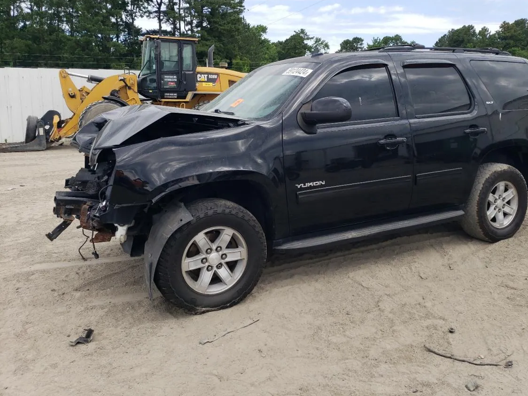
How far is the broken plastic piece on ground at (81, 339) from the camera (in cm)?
328.9
